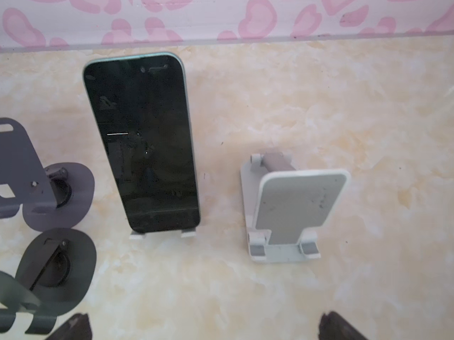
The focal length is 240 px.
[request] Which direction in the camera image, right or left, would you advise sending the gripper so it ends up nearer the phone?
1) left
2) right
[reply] 1) left
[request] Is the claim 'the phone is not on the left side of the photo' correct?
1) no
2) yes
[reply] 1) no
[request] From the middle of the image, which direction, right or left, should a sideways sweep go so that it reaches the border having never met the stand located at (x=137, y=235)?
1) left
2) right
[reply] 2) right
